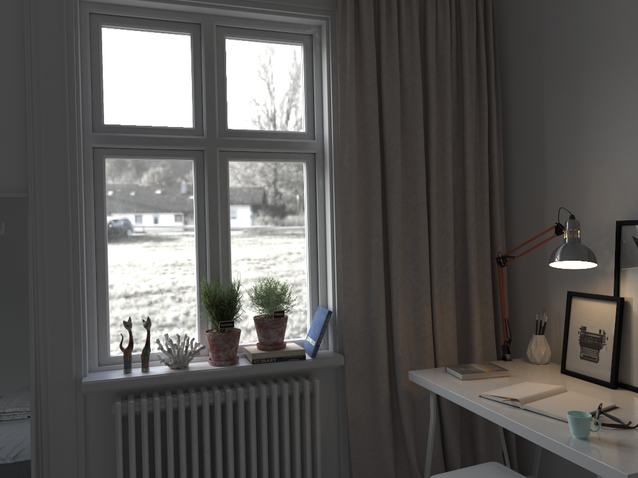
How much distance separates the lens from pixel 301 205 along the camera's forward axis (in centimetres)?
262

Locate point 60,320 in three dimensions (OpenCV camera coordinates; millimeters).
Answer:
(-1007, 326, 2149)

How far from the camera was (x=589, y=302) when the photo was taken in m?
2.16

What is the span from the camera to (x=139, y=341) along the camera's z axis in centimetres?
238

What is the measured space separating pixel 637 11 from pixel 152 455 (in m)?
2.55

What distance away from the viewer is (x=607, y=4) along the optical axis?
7.06ft

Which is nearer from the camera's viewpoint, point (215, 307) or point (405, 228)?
point (215, 307)

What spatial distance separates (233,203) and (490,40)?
1.47 meters

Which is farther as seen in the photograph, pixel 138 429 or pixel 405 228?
pixel 405 228

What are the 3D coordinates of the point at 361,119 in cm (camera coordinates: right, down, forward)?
(19, -53, 250)

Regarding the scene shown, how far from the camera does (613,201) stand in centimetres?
215

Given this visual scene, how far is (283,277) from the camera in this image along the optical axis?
8.49 feet

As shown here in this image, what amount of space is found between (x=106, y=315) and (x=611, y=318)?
1.99 metres

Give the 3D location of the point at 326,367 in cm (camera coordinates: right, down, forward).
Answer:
(4, 59, 249)

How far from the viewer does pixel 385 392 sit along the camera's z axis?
246 centimetres

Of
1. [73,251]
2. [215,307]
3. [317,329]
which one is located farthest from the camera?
[317,329]

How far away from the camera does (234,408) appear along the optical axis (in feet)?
7.81

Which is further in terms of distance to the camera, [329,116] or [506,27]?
[506,27]

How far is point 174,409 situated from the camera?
87.8 inches

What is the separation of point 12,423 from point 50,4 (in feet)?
5.24

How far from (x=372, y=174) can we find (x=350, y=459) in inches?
51.4

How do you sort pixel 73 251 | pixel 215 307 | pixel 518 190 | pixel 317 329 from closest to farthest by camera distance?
pixel 73 251 < pixel 215 307 < pixel 317 329 < pixel 518 190

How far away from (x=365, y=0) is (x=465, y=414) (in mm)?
1976
